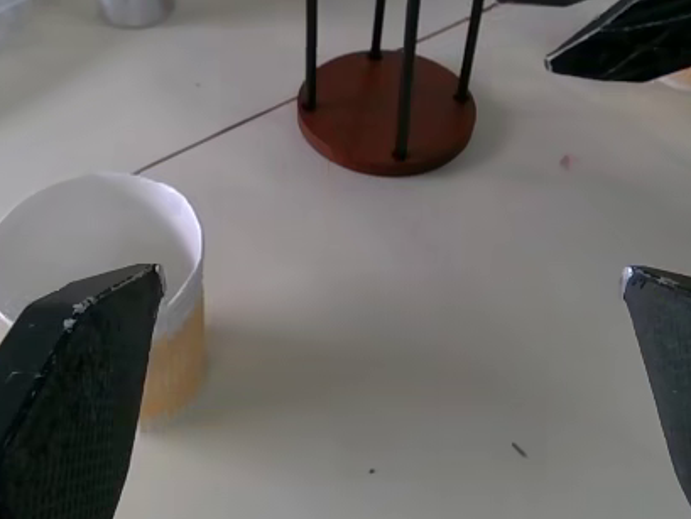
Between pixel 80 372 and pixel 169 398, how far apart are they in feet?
0.64

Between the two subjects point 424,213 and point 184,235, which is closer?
point 184,235

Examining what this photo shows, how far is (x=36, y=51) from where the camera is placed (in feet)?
1.38

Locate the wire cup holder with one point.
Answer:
[389,103]

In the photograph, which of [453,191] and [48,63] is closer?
[453,191]

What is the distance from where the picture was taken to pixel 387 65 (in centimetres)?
40.5

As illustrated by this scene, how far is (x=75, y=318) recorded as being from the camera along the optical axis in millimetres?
74

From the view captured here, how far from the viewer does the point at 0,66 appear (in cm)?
41.0

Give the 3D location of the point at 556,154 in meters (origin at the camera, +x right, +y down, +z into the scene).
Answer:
(0.118, -0.059, 0.375)

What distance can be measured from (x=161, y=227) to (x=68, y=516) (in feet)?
0.58

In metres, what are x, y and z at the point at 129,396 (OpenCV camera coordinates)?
(-0.029, 0.018, 0.089)

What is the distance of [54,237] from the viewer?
0.756 ft

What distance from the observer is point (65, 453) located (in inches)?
2.72

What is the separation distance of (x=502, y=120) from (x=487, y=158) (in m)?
0.04

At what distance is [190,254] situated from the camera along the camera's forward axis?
0.24 meters

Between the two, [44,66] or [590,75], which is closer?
[590,75]

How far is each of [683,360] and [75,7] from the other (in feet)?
1.54

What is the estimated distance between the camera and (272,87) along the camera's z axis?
40.5 centimetres
